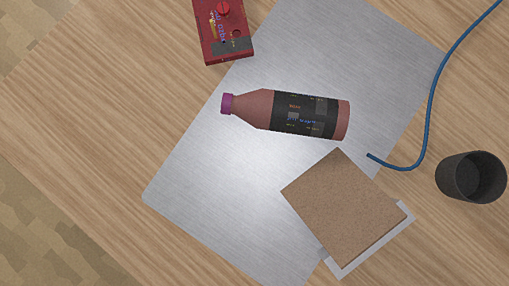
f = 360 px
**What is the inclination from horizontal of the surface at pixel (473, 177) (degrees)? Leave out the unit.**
0

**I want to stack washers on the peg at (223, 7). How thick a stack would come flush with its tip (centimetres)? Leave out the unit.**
1.0

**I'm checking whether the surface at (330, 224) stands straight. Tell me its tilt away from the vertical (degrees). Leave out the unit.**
60

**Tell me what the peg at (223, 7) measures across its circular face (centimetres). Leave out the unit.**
1.8

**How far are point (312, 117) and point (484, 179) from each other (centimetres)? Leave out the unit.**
25.9

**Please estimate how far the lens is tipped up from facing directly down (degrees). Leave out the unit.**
5

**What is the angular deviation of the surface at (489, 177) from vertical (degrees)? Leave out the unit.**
4

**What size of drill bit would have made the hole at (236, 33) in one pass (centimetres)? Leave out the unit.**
1.2

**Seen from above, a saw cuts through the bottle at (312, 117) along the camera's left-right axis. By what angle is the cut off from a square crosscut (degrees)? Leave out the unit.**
83

